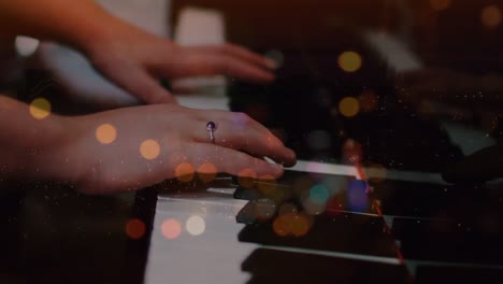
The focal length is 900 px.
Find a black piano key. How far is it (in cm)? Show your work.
Position in the image: (327, 235)
Opposite edges: (240, 232), (393, 240)
Size in pixels = sqrt((393 - 240)^2 + (240 - 232)^2) = 153 px
True size: about 9.0 cm
Depth = focal length * true size / size in pixels = 900 * 9.0 / 153 = 52.9 cm
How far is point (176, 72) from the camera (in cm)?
70.8
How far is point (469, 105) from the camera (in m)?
0.602
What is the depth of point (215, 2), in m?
0.796
